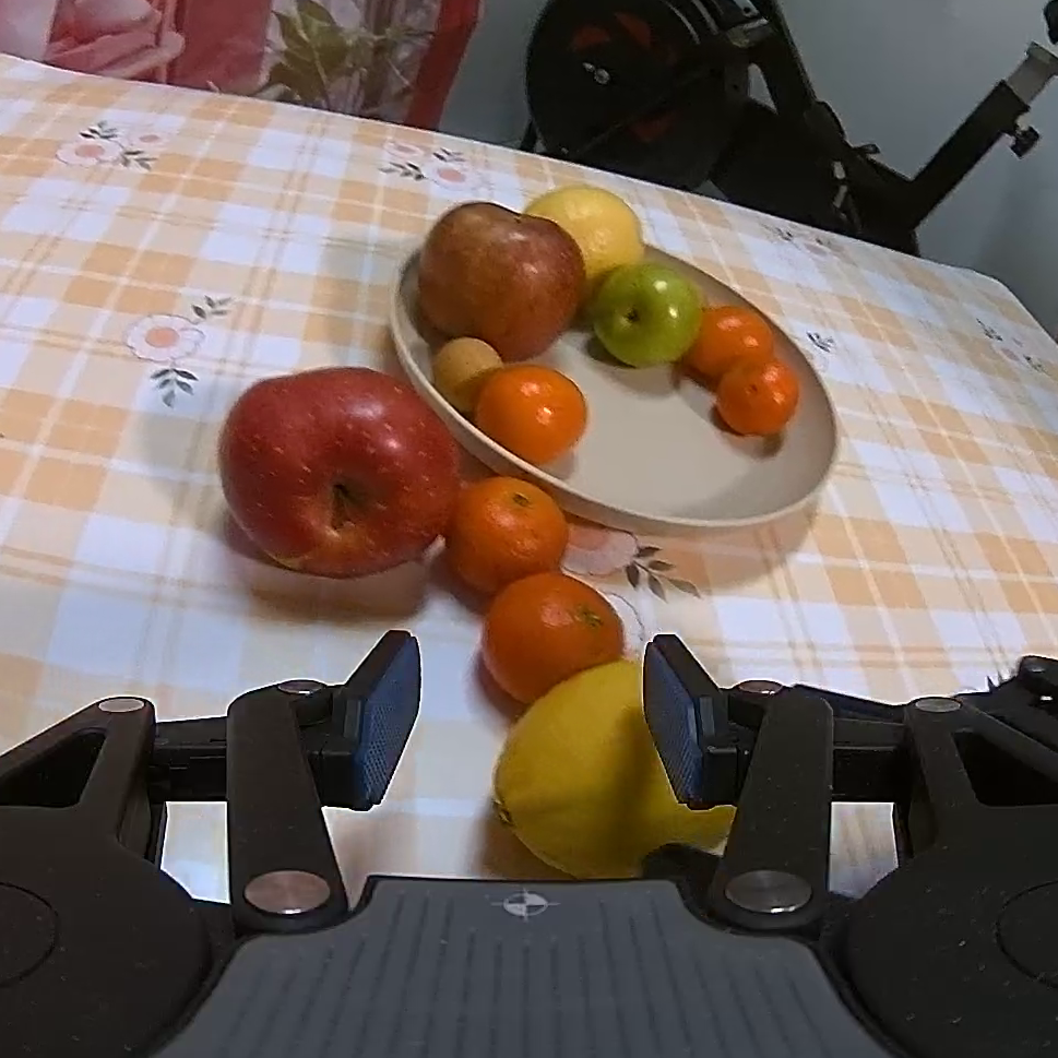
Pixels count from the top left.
The green apple at (x=643, y=308) or the red apple at (x=340, y=471), which one's closer? Answer: The red apple
For this photo, is the lemon at (x=583, y=791) or the exercise bike closer to the camera? Answer: The lemon
What gripper opening do I need for the red apple at (x=340, y=471) in centimetres? A rough figure will do. Answer: Roughly 7 cm
What distance is the beige plate from the camera at in centimetres? A rough figure will do. Answer: Roughly 32 cm
